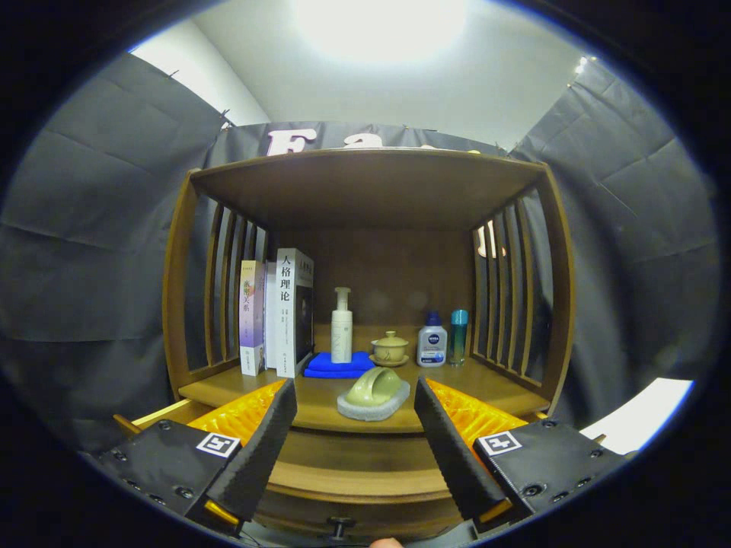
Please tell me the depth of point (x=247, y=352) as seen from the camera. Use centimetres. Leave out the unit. 38.0
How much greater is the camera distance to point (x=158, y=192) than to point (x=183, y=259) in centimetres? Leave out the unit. 40.7
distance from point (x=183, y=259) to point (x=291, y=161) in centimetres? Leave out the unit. 22.2
